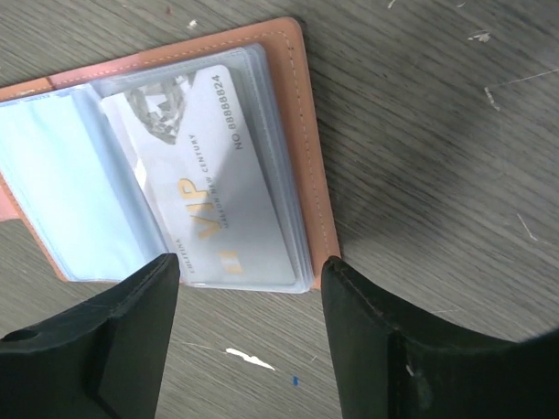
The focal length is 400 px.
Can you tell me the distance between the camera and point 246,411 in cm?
24.3

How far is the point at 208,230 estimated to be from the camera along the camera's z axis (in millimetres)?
156

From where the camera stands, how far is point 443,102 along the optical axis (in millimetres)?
123

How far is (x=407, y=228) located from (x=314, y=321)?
0.220 ft

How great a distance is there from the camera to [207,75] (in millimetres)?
121

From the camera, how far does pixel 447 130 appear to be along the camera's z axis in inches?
5.00

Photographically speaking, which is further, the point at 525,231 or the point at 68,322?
the point at 525,231

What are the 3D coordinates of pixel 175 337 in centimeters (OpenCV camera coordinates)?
(-6.0, 7.3, 22.1)

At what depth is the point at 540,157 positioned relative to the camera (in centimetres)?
12.5

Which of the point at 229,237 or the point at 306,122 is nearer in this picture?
the point at 306,122

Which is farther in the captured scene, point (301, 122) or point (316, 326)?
point (316, 326)

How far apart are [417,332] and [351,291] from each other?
0.031 meters

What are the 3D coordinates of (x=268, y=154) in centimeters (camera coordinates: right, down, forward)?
(-0.4, -1.8, 13.0)

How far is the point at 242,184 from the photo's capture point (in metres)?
0.138

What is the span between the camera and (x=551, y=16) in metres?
0.107

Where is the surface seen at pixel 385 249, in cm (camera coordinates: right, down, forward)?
(4.1, 1.5, 15.6)

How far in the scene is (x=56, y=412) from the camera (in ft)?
0.192

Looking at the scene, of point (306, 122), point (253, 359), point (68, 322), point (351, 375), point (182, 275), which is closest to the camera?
point (68, 322)

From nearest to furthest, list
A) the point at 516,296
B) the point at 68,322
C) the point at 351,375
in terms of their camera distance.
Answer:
the point at 68,322, the point at 351,375, the point at 516,296

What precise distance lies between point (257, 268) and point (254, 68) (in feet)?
0.252

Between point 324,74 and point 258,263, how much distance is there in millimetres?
73

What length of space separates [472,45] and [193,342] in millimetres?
191

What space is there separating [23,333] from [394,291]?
13.4cm
